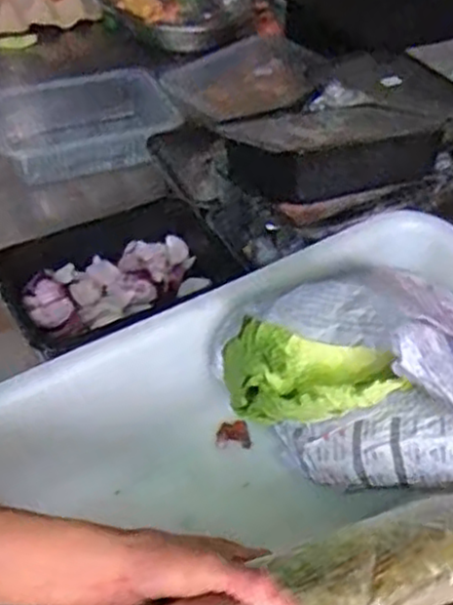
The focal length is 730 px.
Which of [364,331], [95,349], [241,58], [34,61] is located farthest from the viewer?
[34,61]

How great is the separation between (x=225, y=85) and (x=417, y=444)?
1.836 ft

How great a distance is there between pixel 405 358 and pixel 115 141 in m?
0.477

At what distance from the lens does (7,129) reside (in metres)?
0.904

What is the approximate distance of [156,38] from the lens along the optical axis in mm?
997

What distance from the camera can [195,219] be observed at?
28.32 inches

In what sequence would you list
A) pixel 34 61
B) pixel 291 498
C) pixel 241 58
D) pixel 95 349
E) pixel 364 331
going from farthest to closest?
pixel 34 61 → pixel 241 58 → pixel 291 498 → pixel 95 349 → pixel 364 331

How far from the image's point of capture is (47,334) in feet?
2.121

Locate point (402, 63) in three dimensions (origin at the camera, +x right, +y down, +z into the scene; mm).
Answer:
(202, -265, 867)

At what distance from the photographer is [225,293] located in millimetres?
579

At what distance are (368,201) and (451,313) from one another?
12.1cm

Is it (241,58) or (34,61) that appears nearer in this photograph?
(241,58)

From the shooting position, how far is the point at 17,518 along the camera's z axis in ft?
1.254

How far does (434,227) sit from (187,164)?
0.275 metres

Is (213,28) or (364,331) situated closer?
(364,331)

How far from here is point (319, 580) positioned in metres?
0.385

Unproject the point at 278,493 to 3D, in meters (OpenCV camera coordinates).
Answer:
(0.044, 0.160, 0.591)

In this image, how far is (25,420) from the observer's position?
0.518 m

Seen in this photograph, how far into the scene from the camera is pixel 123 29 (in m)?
1.067

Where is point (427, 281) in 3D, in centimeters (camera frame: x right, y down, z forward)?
(17.7, -1.7, 63.7)

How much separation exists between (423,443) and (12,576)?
0.294 meters

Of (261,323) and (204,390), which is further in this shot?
(204,390)

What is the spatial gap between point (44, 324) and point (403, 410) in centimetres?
31.9
